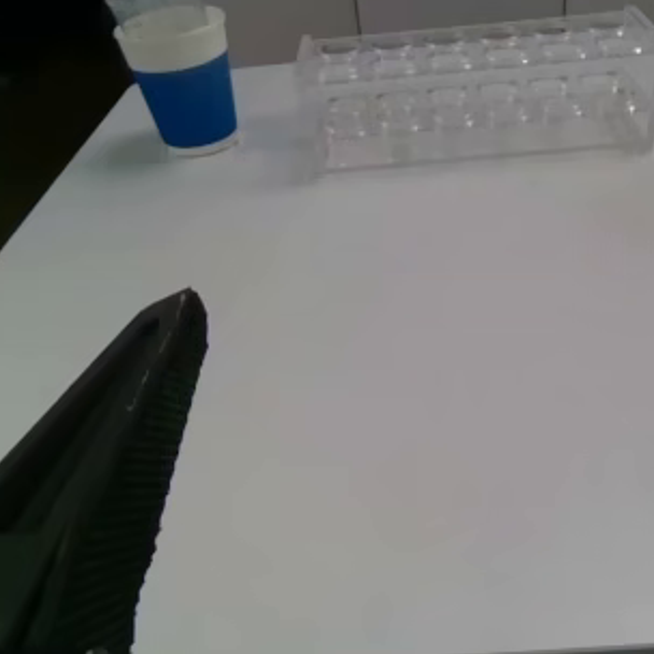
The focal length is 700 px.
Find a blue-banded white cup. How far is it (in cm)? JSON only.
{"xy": [181, 65], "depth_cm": 48.1}
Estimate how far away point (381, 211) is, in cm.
44.5
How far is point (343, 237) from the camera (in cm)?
42.6
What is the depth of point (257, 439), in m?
0.31
